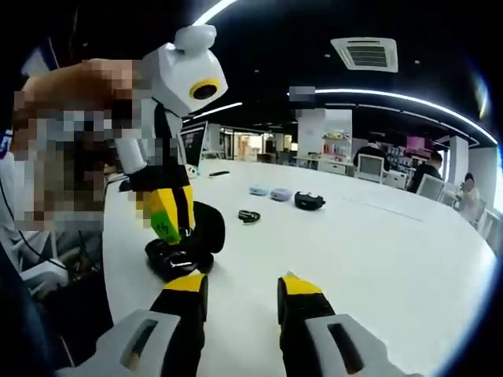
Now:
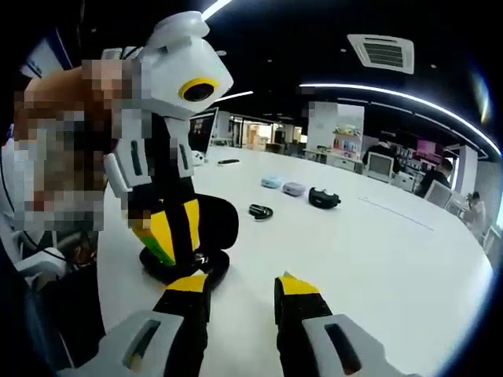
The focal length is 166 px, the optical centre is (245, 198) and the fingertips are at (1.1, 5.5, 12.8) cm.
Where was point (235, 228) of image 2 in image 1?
[222, 234]
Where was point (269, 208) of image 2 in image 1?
[257, 213]
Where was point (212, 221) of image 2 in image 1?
[204, 226]
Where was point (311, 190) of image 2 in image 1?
[296, 194]
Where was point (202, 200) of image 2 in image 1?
[196, 205]
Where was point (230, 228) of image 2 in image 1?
[219, 234]
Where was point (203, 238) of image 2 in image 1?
[195, 241]
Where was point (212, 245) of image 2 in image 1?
[203, 249]
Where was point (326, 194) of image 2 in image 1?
[311, 196]
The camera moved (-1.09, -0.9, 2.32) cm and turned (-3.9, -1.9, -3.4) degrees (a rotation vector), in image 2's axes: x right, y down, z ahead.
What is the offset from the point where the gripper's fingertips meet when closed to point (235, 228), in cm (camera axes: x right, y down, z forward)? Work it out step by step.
In image 1: (222, 234)
Lens distortion: too large to triangulate
Depth ≈ 14.8 cm
Right of the camera = (x - centre x) * depth / focal length = (235 - 245) * 14.8 / 166 = -0.9 cm
Down from the camera = (y - centre y) * depth / focal length = (228 - 198) * 14.8 / 166 = 2.7 cm
From the fingertips = (right, down, depth) - fingertips = (-0.9, 2.7, 14.8) - (1.1, 5.5, 12.8) = (-2.0, -2.8, 2.0) cm
Would closing now pinch that exact spot? no
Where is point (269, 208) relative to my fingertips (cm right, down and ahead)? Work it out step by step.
In image 1: (257, 213)
Lens distortion: small
Without the rotation = (257, 213) rotated by (3.9, 1.9, 3.4) degrees = (262, 203)
Parallax in x = 262 - 269 = -7 px, too small to triangulate
Depth ≈ 28.7 cm
Right of the camera = (x - centre x) * depth / focal length = (269 - 245) * 28.7 / 166 = 4.1 cm
Down from the camera = (y - centre y) * depth / focal length = (208 - 198) * 28.7 / 166 = 1.7 cm
From the fingertips = (right, down, depth) - fingertips = (4.1, 1.7, 28.7) - (1.1, 5.5, 12.8) = (3.0, -3.8, 15.9) cm
Would closing now pinch that exact spot? no
